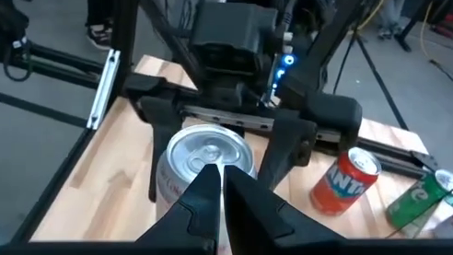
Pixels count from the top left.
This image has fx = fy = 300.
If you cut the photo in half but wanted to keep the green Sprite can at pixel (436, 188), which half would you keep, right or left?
Right.
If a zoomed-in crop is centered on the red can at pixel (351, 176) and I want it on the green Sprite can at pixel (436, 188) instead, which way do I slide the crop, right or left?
Right.
